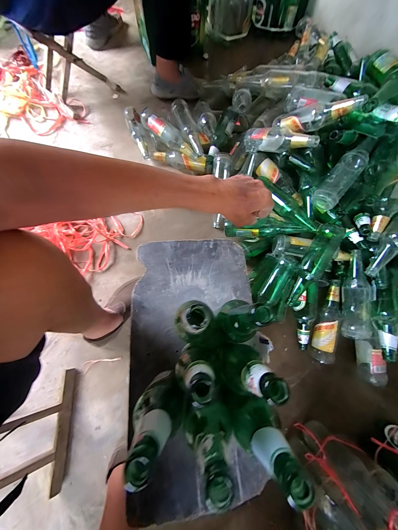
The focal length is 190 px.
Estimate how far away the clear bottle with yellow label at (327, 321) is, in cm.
62.1
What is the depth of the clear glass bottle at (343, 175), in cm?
57.3
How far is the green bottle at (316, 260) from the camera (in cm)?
57.6
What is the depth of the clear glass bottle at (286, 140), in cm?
62.6
